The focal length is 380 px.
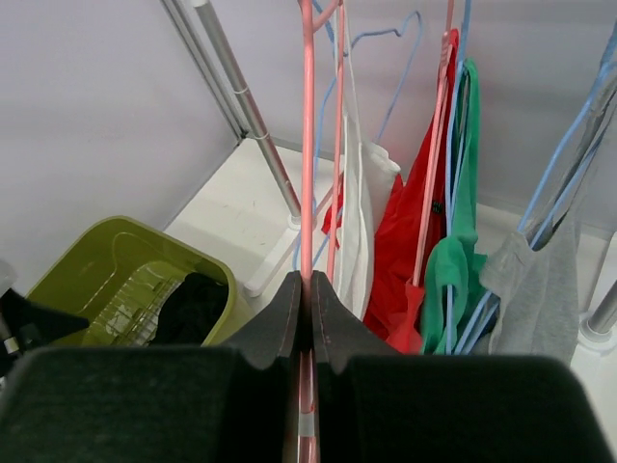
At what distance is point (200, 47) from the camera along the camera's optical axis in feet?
2.81

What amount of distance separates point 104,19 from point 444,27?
610 mm

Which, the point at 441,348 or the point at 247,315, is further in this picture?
the point at 247,315

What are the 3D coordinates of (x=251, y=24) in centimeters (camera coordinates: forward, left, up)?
(71.9, 11.3, 40.7)

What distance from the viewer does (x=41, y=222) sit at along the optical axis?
725 millimetres

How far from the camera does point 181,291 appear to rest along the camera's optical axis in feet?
2.28

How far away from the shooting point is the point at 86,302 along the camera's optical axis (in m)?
0.74

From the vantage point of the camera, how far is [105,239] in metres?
0.73

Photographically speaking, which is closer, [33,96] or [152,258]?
[33,96]

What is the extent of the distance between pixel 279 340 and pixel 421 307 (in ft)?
0.86

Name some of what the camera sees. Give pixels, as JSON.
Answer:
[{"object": "pink hanger", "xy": [308, 145]}]

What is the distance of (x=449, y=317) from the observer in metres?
0.28

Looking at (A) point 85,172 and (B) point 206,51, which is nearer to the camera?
(A) point 85,172

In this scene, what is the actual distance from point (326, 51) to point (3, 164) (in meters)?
0.60

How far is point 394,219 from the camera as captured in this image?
647mm

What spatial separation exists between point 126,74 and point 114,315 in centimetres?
49.3

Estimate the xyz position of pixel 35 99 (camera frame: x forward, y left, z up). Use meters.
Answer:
(0.651, 0.480, 0.239)

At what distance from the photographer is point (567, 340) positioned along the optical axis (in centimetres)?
48.4
